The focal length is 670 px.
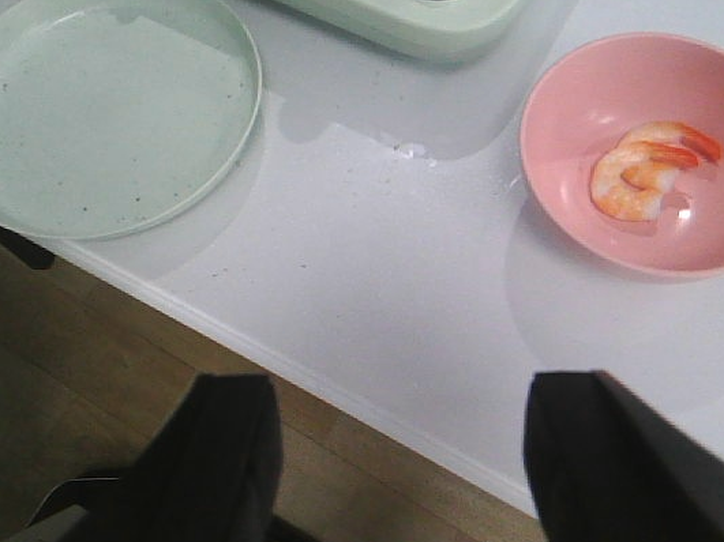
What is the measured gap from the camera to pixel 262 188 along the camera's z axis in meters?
0.39

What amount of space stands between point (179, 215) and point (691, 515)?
0.34 m

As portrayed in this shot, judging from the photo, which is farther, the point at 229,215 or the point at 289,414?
the point at 289,414

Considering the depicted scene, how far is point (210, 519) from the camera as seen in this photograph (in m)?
0.08

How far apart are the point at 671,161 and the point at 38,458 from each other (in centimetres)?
110.8

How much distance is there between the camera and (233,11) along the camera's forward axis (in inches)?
17.12

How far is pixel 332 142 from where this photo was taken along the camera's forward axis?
39.7cm

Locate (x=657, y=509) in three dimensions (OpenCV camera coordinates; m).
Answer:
(0.035, 0.029, 0.081)

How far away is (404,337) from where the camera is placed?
35.3 centimetres

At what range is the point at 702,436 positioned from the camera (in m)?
0.33

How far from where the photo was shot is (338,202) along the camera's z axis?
38.3 centimetres

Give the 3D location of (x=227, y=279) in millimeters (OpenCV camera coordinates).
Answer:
(-73, 5, 369)

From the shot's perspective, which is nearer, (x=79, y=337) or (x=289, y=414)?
(x=289, y=414)

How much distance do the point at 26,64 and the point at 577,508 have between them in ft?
1.45

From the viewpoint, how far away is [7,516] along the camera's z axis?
111.1 centimetres

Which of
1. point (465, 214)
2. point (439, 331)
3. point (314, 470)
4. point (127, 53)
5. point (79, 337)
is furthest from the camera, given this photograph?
point (79, 337)

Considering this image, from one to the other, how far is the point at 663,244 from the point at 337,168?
18.4 cm

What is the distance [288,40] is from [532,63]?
0.15m

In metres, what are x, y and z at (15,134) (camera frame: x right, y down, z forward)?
(-0.205, -0.081, 0.406)

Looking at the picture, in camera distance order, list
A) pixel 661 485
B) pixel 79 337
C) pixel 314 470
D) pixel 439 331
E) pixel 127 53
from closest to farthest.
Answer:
pixel 661 485, pixel 439 331, pixel 127 53, pixel 314 470, pixel 79 337

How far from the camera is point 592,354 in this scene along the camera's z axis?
34.4 cm

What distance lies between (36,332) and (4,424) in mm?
158

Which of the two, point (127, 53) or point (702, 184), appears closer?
point (702, 184)
